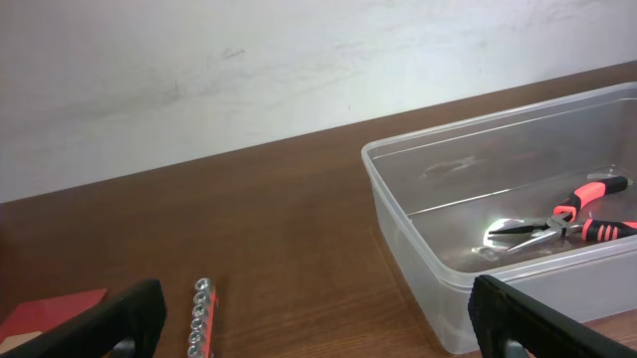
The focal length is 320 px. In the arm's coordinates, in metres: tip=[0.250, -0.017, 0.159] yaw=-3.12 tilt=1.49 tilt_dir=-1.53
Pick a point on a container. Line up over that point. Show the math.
Container: pixel (474, 173)
Where the gripper would land: below the image
Offset right in the image: about 0.152 m
Offset up in the image: about 0.246 m
Image right, in the arm's axes = (cos(yaw), sin(yaw)) = (cos(-3.12), sin(-3.12)) = (-1.000, -0.022)
Image up, in the arm's axes = (-sin(yaw), cos(yaw)) = (0.022, -1.000)
Move = offset right * image right + offset up * image up = 0.152 * (-1.000, -0.022) + 0.246 * (0.022, -1.000) = (-0.147, -0.249) m
New position = tip + move = (0.250, -0.017) + (-0.147, -0.249) = (0.103, -0.266) m
Length of the move = sqrt((-0.147)^2 + (-0.249)^2) = 0.289 m
Lined up before moving (within 0.02 m)? 0.289 >= 0.02, so no
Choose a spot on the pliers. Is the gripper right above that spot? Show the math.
Pliers: pixel (598, 230)
Where the gripper would land: below the image
Offset right in the image: about 0.231 m
Offset up in the image: about 0.160 m
Image right, in the arm's axes = (cos(yaw), sin(yaw)) = (cos(-3.12), sin(-3.12)) = (-1.000, -0.022)
Image up, in the arm's axes = (-sin(yaw), cos(yaw)) = (0.022, -1.000)
Move = offset right * image right + offset up * image up = 0.231 * (-1.000, -0.022) + 0.160 * (0.022, -1.000) = (-0.227, -0.165) m
New position = tip + move = (0.250, -0.017) + (-0.227, -0.165) = (0.023, -0.182) m
Length of the move = sqrt((-0.227)^2 + (-0.165)^2) = 0.281 m
Lined up (within 0.02 m)? 0.281 >= 0.02, so no
